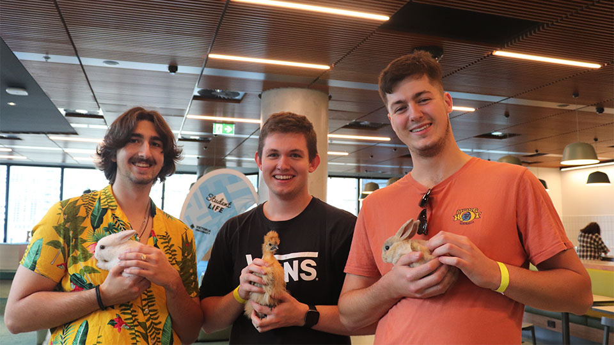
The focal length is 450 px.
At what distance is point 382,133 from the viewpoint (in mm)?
10391

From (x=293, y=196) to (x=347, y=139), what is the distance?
9.47 meters

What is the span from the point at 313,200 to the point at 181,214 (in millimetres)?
2490

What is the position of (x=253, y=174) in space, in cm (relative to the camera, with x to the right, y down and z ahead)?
(-224, 7, 1897)

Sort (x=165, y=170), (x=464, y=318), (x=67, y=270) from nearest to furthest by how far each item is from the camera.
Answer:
(x=464, y=318)
(x=67, y=270)
(x=165, y=170)

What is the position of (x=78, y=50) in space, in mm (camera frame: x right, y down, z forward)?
(-2914, -1553, 5758)

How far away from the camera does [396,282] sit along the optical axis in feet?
4.34

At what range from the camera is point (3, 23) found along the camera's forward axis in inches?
191

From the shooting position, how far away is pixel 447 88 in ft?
22.9

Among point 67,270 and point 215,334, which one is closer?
point 67,270

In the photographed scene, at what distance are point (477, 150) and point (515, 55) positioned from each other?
737cm

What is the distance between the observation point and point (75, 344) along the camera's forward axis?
1.57 meters

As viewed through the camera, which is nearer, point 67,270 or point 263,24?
point 67,270

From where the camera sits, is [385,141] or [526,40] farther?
[385,141]

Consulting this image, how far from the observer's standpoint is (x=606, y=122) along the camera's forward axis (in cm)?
909

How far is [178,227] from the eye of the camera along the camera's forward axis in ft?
6.40

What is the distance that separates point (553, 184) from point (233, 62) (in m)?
14.9

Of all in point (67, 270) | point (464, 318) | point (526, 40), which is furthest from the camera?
point (526, 40)

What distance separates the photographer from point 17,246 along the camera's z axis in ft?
33.5

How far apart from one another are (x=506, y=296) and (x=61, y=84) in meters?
7.71

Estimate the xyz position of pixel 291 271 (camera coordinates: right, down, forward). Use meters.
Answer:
(-0.06, 0.39, 1.77)

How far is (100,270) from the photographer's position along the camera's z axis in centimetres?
165

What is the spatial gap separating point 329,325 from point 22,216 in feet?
62.9
